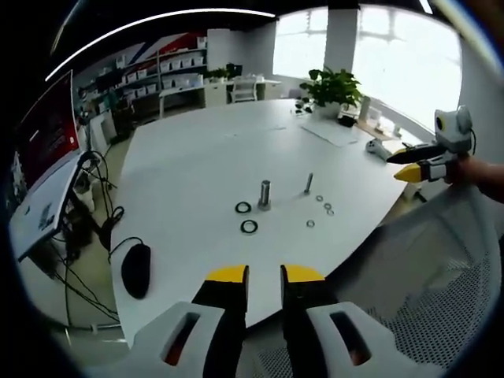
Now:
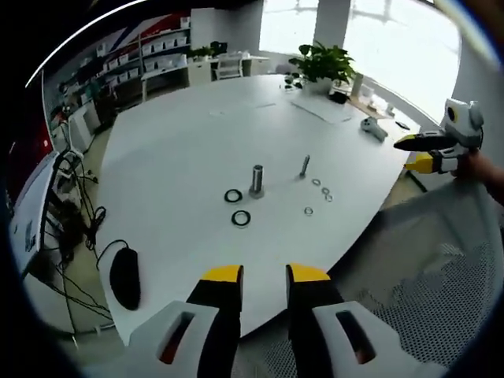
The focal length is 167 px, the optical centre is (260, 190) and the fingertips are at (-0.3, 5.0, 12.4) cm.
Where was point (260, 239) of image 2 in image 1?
[265, 246]
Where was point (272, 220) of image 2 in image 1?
[277, 229]
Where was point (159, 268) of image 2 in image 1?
[170, 264]
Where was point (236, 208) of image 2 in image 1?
[245, 218]
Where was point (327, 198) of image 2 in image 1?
[329, 212]
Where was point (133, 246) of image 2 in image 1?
[146, 243]
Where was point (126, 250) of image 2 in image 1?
[140, 246]
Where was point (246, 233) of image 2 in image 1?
[252, 240]
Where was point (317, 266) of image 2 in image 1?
[312, 266]
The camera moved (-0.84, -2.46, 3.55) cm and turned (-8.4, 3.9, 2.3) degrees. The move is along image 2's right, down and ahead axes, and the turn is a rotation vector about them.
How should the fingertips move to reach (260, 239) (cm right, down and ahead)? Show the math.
Match in image 1: (265, 246)
Lens distortion: small
With the camera's turn undone = (265, 246) rotated by (8.4, -3.9, -2.3) degrees = (255, 220)
Disparity in y = 220 − 239 = -19 px
Pixels from centre = 220 − 190 = 30 px
Depth = (focal length × move down − pixels from centre × move ahead) / disparity = (167 × (-2.46) − 30 × 3.55) / (-19) = (-410.82 − 106.5) / (-19) = -517.32 / (-19) = 27.2 cm
Right of the camera ≈ 0.0 cm
Down from the camera ≈ 8.3 cm
From the fingertips = (right, down, depth) − fingertips = (0.0, 8.3, 27.2) − (-0.3, 5.0, 12.4) = (0.3, 3.3, 14.8) cm
Would closing now pinch that exact spot? no
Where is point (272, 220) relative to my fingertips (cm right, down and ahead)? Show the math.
Match in image 1: (277, 229)
Lens distortion: too large to triangulate
Depth ≈ 29.9 cm
Right of the camera = (x − centre x) × depth / focal length = (272 − 260) × 29.9 / 167 = 2.1 cm
Down from the camera = (y − centre y) × depth / focal length = (220 − 190) × 29.9 / 167 = 5.4 cm
From the fingertips = (right, down, depth) − fingertips = (2.1, 5.4, 29.9) − (-0.3, 5.0, 12.4) = (2.4, 0.4, 17.5) cm
Would closing now pinch that exact spot? no
